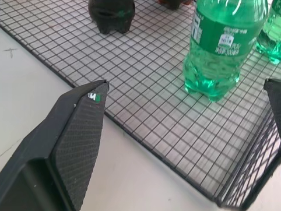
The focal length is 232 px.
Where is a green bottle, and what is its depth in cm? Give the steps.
Position in the image: (225, 25)
Opposite edges: (196, 6), (264, 22)
Size in the image = sqrt((264 - 196)^2 + (22 - 6)^2) = 70 px
True size ≈ 5.9 cm
Depth = focal length * true size / size in the image = 232 * 5.9 / 70 = 19.6 cm
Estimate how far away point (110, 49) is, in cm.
30.3
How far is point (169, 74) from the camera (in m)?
0.29
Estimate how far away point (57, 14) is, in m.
0.34
